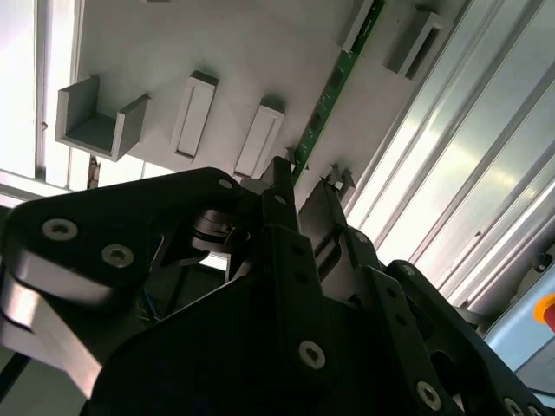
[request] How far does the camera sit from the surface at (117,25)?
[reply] Roughly 20.7 centimetres
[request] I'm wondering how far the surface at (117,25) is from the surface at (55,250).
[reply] Roughly 19.4 centimetres
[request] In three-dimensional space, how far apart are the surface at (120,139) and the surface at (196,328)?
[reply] Roughly 17.1 centimetres
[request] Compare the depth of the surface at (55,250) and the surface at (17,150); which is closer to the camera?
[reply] The surface at (55,250)
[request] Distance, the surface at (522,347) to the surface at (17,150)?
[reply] Roughly 45.6 centimetres
